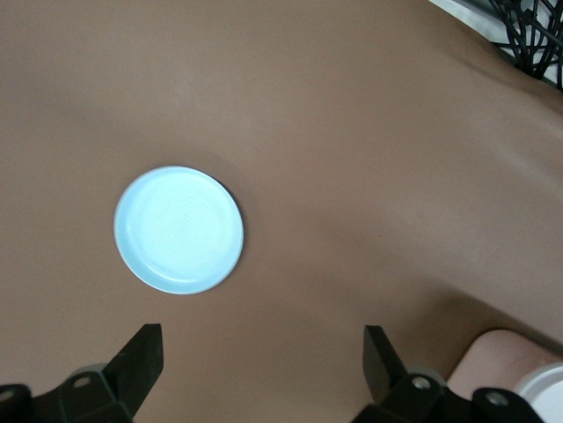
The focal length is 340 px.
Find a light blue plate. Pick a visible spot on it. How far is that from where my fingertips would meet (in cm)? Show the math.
Where the fingertips would meet: pixel (262, 344), depth ≈ 16.4 cm
Light blue plate: pixel (179, 231), depth ≈ 50.2 cm
Ahead = object depth − fingertip depth = 50.2 − 16.4 = 33.8 cm
Right of the fingertips ≈ -14.5 cm
Down from the fingertips ≈ -3.9 cm
Straight-line distance = √(ahead² + right² + down²) = √(33.8² + (-14.5)² + (-3.9)²) = 37.0 cm
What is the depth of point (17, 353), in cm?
54.2
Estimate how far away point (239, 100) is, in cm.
47.9
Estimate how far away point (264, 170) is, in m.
0.492
